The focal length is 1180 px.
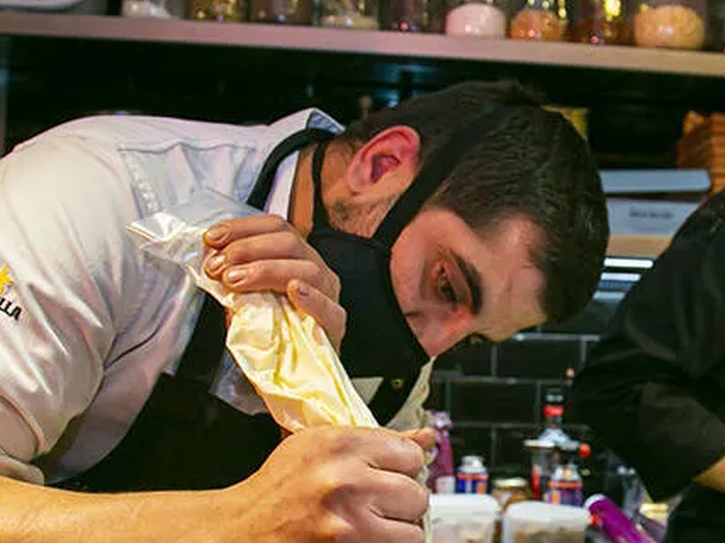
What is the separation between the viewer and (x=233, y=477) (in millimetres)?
1409

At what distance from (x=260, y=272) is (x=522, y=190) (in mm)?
339

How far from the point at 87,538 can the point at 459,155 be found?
614mm

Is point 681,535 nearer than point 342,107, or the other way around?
point 681,535

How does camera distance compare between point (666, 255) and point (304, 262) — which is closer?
point (304, 262)

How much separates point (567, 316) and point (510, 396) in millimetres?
1766

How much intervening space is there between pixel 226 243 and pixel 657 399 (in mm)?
1034

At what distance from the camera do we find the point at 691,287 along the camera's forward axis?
202cm

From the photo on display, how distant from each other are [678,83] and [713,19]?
0.18 m

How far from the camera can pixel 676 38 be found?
277 cm

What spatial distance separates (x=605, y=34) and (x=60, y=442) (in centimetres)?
190

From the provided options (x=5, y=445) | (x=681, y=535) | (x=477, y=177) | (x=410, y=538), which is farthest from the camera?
(x=681, y=535)

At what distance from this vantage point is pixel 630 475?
9.89 ft

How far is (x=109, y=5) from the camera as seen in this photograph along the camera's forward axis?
303 centimetres

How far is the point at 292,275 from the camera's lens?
118cm

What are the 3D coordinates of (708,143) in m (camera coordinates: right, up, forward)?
(0.84, 0.31, 2.80)

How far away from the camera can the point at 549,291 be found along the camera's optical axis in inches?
52.9

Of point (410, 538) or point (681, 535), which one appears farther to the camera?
point (681, 535)

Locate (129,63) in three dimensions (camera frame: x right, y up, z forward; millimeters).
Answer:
(-559, 503, 3022)

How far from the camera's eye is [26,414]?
3.73 ft

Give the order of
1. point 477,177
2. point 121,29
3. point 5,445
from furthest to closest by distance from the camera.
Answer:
point 121,29 → point 477,177 → point 5,445

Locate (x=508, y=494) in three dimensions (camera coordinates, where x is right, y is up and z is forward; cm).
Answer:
(37, -57, 295)

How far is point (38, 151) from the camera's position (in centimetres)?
128
